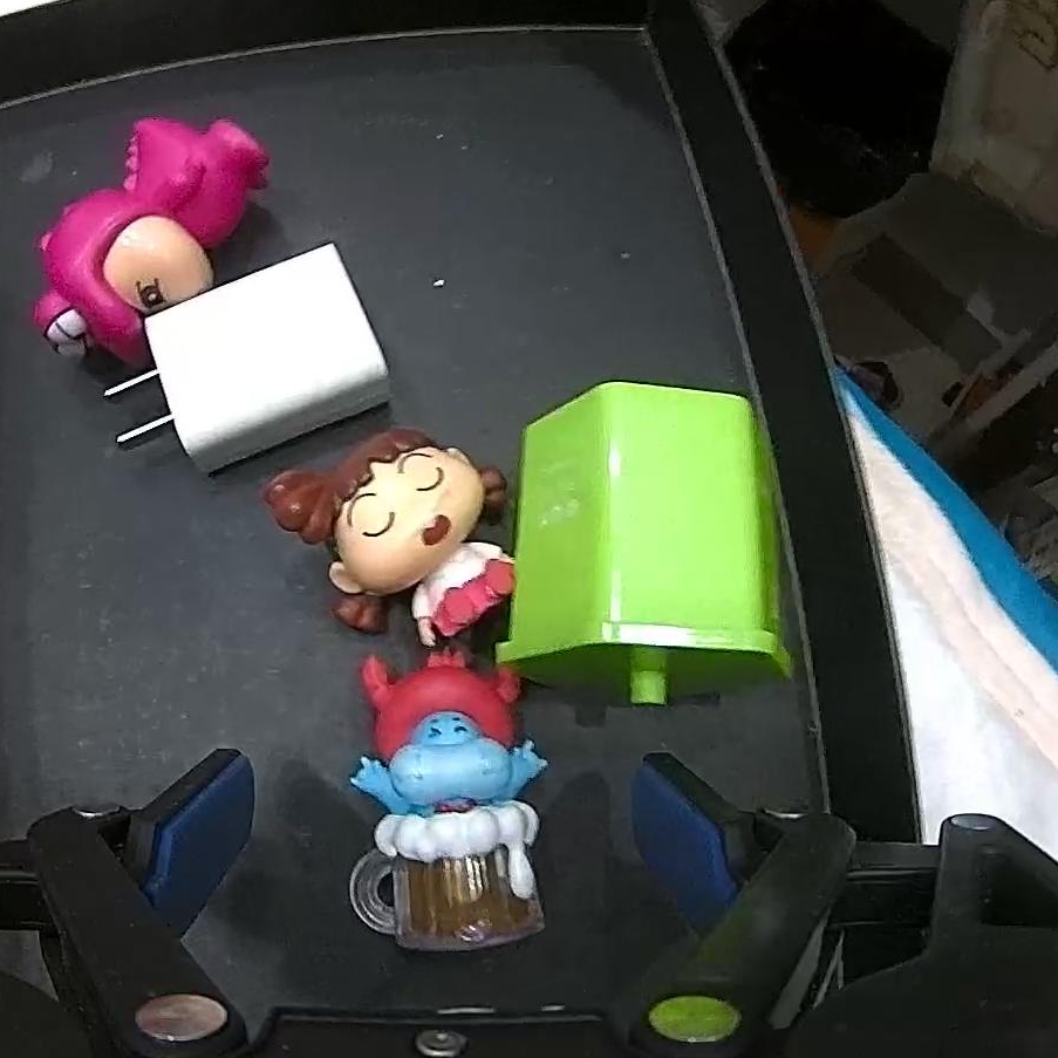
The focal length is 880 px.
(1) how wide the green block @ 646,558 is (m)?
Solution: 0.048 m.
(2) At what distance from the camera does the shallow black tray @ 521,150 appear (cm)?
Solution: 21.5 cm.
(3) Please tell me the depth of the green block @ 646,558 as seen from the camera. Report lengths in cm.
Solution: 14.2 cm.
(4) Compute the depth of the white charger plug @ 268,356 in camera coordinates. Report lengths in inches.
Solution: 7.0 in.
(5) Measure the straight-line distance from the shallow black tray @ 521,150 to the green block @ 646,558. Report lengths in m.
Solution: 0.131 m.
